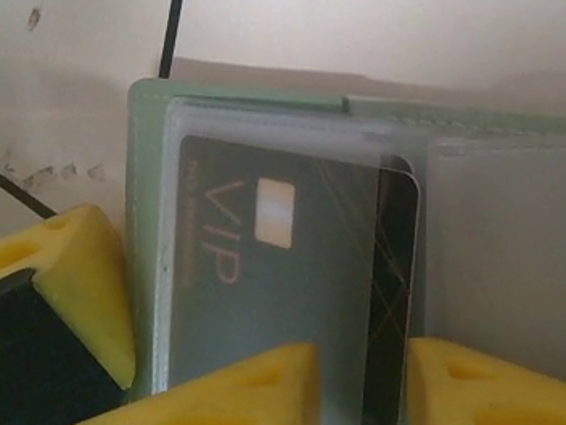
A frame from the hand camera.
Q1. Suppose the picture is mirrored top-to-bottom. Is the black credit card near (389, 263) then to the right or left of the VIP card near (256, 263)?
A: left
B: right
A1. B

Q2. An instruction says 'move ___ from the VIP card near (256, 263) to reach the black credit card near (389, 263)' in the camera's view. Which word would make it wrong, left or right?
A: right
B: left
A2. B

